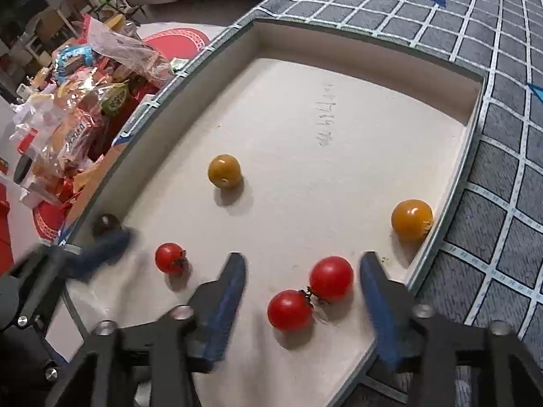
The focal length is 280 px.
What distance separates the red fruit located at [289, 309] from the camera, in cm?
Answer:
Around 12.1 cm.
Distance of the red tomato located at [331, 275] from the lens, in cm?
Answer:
12.3 cm.
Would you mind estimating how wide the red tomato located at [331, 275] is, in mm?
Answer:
Approximately 20 mm.
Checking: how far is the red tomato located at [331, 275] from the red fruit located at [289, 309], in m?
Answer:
Roughly 0.026 m in a straight line.
